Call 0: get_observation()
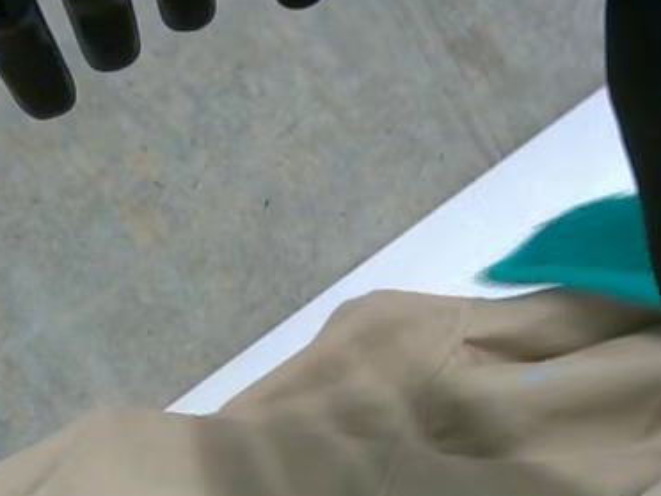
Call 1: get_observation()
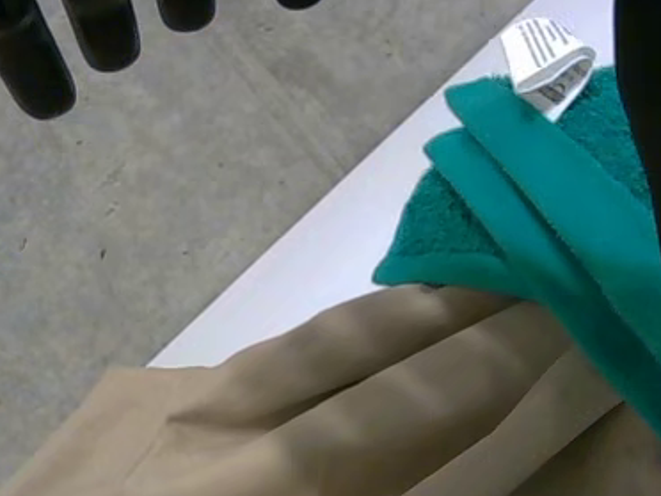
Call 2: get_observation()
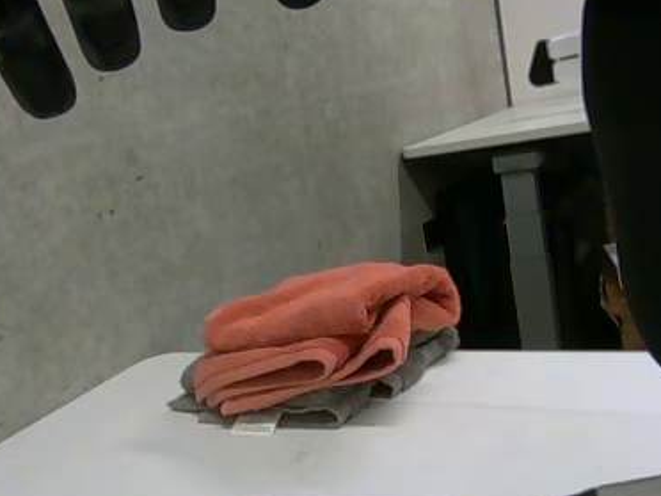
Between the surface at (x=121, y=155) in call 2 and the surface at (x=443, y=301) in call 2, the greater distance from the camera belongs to the surface at (x=121, y=155) in call 2.
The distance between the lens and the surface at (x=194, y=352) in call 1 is 0.600 meters.
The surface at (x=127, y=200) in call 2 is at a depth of 0.970 meters.
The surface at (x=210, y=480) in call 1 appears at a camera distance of 0.213 meters.
